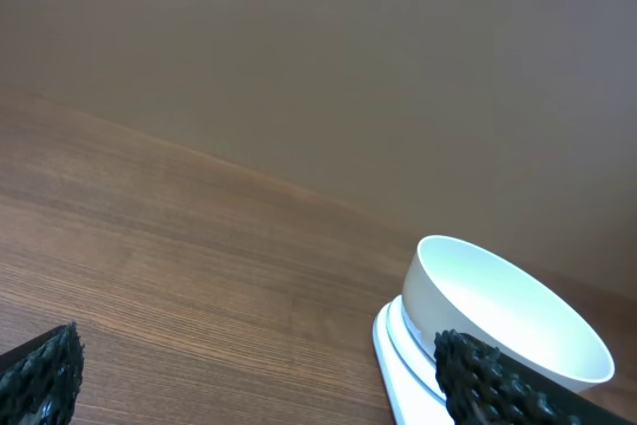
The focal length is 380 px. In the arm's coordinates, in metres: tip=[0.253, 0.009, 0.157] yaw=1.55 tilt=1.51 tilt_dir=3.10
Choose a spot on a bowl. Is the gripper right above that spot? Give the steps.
Bowl: pixel (504, 313)
Spot straight below the gripper: below the picture
Error right in the picture ≈ 0.304 m
Error up in the picture ≈ 0.230 m
Picture right, in the arm's axes = (cos(yaw), sin(yaw)) = (cos(1.55), sin(1.55)) = (0.021, 1.000)
Picture up, in the arm's axes = (-sin(yaw), cos(yaw)) = (-1.000, 0.021)
Move = error right × picture right + error up × picture up = 0.304 × (0.021, 1.000) + 0.230 × (-1.000, 0.021) = (-0.224, 0.309) m
Goal = tip + move = (0.253, 0.009) + (-0.224, 0.309) = (0.029, 0.318) m
Distance to move = √((-0.224)² + 0.309²) = 0.382 m
Lined up (within 0.02 m)? 0.382 ≥ 0.02, so no
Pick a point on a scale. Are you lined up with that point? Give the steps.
Scale: pixel (404, 354)
Spot straight below the gripper: below the picture
Error right in the picture ≈ 0.178 m
Error up in the picture ≈ 0.163 m
Picture right, in the arm's axes = (cos(yaw), sin(yaw)) = (cos(1.55), sin(1.55)) = (0.021, 1.000)
Picture up, in the arm's axes = (-sin(yaw), cos(yaw)) = (-1.000, 0.021)
Move = error right × picture right + error up × picture up = 0.178 × (0.021, 1.000) + 0.163 × (-1.000, 0.021) = (-0.159, 0.181) m
Goal = tip + move = (0.253, 0.009) + (-0.159, 0.181) = (0.094, 0.190) m
Distance to move = √((-0.159)² + 0.181²) = 0.241 m
Lined up (within 0.02 m)? 0.241 ≥ 0.02, so no
